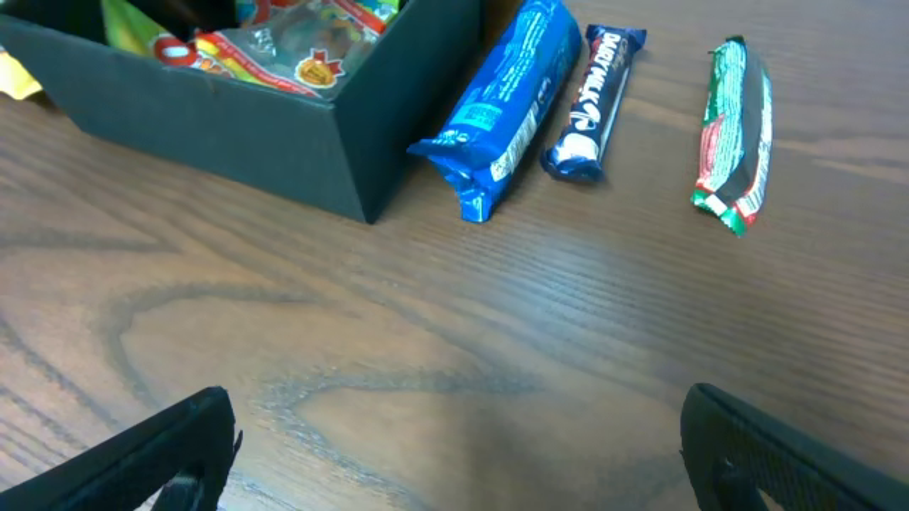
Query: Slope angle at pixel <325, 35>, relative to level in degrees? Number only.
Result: 23
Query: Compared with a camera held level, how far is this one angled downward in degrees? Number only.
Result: 57
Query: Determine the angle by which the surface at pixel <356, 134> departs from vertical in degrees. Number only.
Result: 1
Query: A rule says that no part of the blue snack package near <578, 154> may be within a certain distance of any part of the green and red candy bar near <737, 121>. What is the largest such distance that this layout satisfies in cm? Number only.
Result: 4
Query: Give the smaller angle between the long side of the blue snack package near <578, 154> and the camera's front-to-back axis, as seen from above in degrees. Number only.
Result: 24
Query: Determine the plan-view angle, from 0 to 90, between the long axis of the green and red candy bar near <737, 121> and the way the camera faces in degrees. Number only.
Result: 22
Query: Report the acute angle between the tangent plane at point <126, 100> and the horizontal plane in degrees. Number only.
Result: 86
